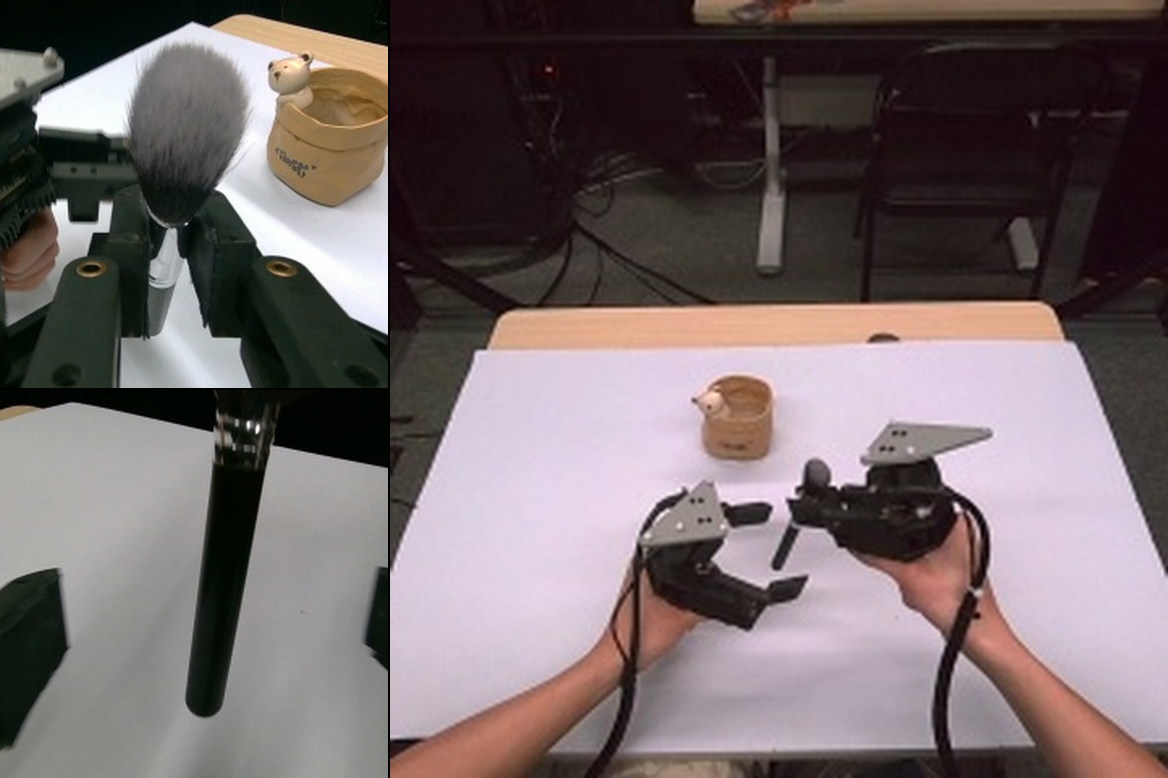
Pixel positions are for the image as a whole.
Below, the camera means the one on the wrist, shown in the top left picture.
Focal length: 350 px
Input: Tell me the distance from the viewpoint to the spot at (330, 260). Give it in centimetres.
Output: 25.8 centimetres
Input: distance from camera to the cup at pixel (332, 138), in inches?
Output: 9.5 inches
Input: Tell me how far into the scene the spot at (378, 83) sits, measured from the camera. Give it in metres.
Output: 0.266 metres
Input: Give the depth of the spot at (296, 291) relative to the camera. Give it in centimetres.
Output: 6.5 centimetres
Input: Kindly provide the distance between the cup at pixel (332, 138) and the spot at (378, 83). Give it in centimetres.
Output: 6.1 centimetres
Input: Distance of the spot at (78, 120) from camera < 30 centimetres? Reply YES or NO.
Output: NO
